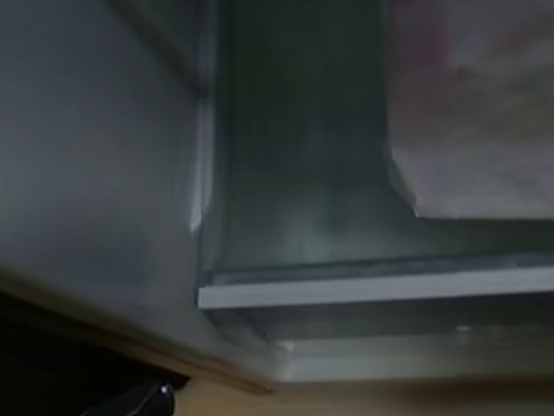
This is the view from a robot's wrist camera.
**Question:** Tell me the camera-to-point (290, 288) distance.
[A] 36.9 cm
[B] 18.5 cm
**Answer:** A

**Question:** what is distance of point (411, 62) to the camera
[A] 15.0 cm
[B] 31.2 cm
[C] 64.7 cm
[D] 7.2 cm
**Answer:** B

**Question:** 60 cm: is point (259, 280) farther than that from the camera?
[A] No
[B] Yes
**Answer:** A

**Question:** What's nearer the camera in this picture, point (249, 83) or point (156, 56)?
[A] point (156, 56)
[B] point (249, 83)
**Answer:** A

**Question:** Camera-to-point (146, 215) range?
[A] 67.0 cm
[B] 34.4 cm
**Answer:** B

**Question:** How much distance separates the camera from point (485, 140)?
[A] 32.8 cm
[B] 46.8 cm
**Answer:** A

